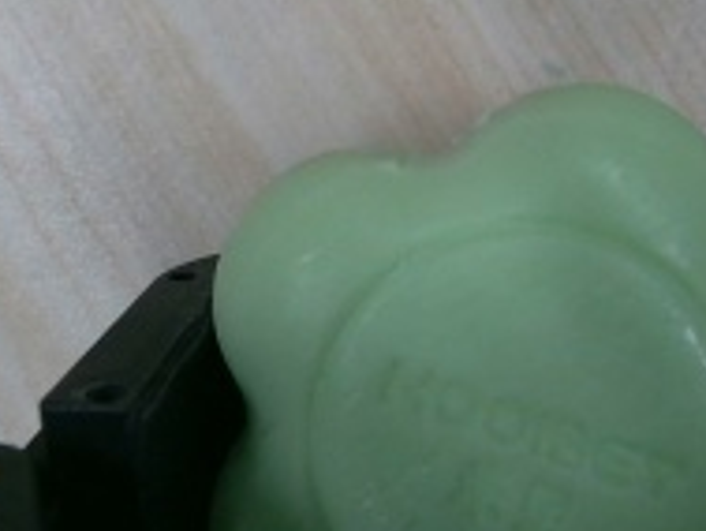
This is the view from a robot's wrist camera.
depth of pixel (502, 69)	10.2 centimeters
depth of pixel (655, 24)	10.0 centimeters
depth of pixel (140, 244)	10.8 centimeters
